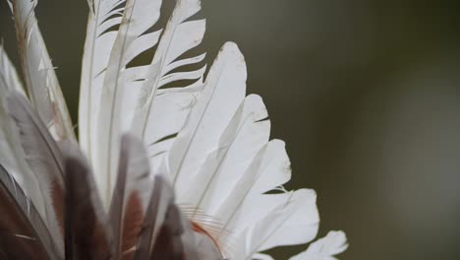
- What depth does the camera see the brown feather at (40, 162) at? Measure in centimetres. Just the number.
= 54.8
